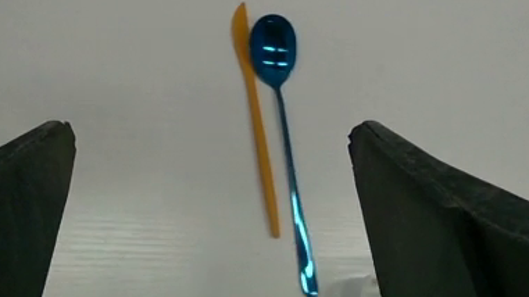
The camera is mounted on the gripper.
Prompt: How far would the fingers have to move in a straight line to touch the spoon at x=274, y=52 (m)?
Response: 0.276 metres

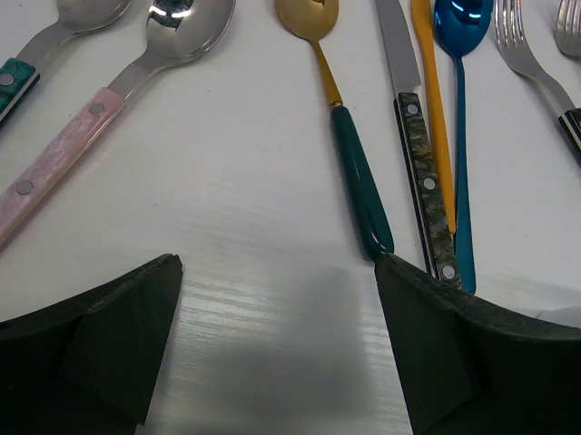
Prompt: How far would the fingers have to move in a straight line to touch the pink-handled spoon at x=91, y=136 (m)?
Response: 0.104 metres

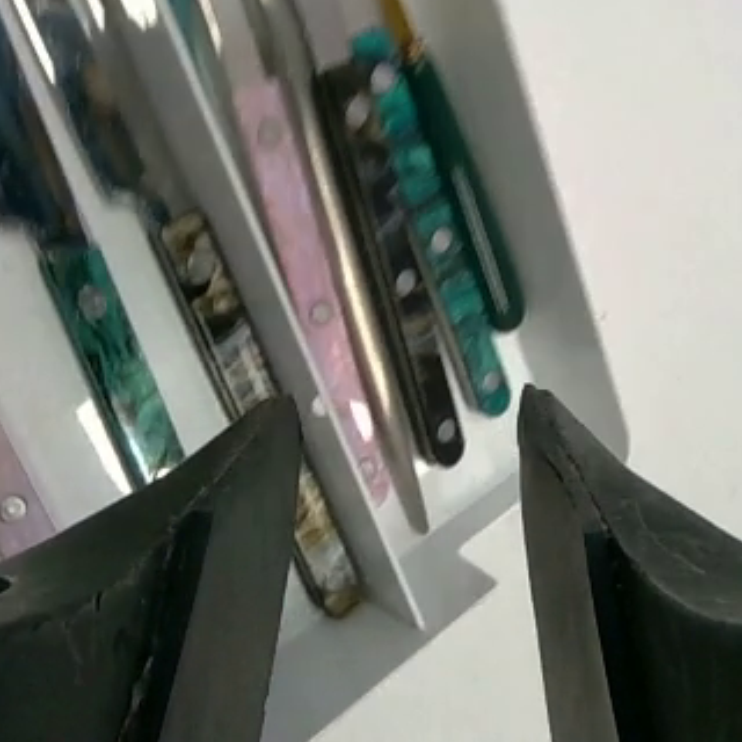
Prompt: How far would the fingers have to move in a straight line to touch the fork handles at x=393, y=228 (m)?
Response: 0.096 metres

